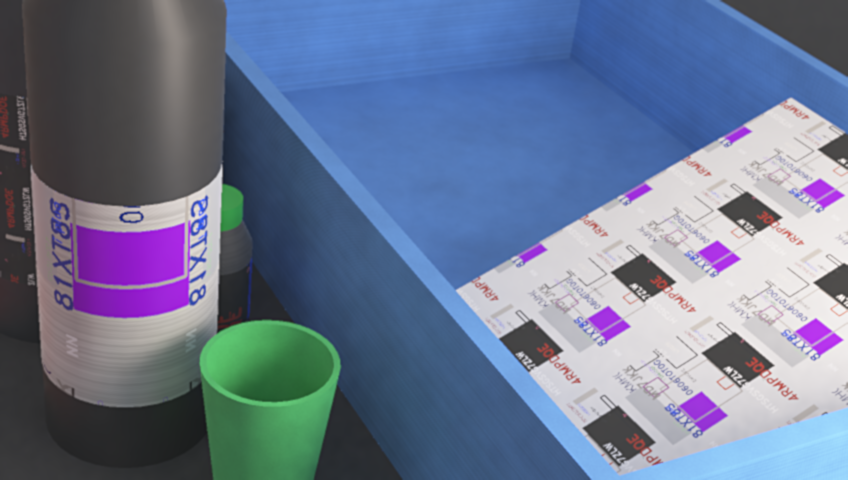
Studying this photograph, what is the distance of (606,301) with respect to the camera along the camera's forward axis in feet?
2.348

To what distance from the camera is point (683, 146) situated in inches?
40.52

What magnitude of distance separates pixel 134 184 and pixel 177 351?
0.328 feet

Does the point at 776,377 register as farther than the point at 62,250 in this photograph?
Yes

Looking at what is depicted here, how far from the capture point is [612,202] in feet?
2.531

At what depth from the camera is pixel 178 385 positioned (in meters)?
0.639

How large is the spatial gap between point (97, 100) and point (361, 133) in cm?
45.2

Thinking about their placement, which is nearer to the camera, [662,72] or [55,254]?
[55,254]

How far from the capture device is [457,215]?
897 mm

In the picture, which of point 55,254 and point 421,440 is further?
point 421,440

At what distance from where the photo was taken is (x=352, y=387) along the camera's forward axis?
2.326ft

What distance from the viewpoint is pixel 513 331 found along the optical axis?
71.1 centimetres

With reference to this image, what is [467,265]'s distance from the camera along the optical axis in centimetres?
84.4

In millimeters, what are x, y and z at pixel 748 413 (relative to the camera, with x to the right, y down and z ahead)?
(163, 87, 646)

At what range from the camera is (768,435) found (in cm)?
54.0

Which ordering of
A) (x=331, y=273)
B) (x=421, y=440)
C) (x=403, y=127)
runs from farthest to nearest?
(x=403, y=127), (x=331, y=273), (x=421, y=440)

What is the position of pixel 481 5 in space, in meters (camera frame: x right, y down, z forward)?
(0.048, -0.197, 1.079)

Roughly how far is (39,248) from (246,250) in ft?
0.450

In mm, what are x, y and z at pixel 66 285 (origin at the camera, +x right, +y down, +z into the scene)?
(-167, 21, 599)

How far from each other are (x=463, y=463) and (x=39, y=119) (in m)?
0.248

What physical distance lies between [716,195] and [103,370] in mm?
368

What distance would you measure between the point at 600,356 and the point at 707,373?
0.057m

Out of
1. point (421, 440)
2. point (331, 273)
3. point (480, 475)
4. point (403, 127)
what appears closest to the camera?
point (480, 475)
